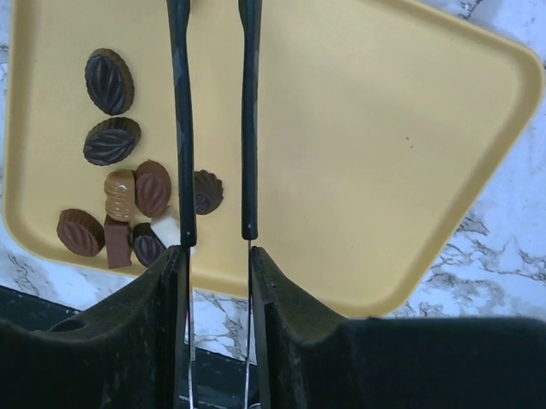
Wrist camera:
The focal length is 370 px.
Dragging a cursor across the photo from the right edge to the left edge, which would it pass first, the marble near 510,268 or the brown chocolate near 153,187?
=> the marble
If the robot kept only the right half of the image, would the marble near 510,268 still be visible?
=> yes
